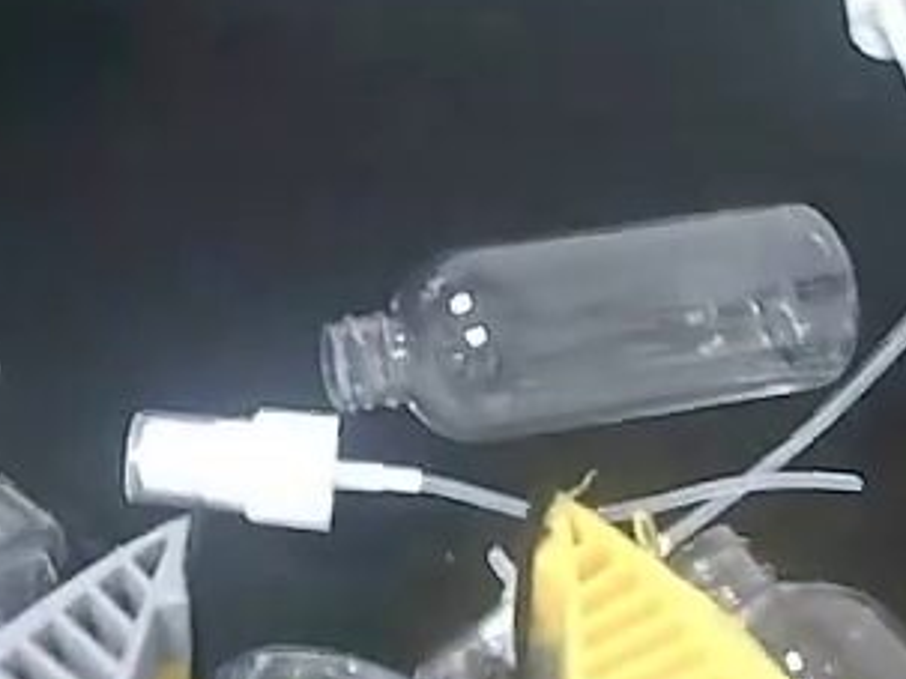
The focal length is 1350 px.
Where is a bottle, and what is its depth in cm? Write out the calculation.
Position in the image: (524, 339)
Endpoints: (325, 367), (854, 289)
Span in pixels = √((854 - 325)² + (367 - 289)²) = 535 px
Actual span ≈ 11.5 cm
Depth = focal length × actual span / span in pixels = 1350 × 11.5 / 535 = 29.0 cm
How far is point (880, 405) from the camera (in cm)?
31.4
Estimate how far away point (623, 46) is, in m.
0.387
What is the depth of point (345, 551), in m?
0.277
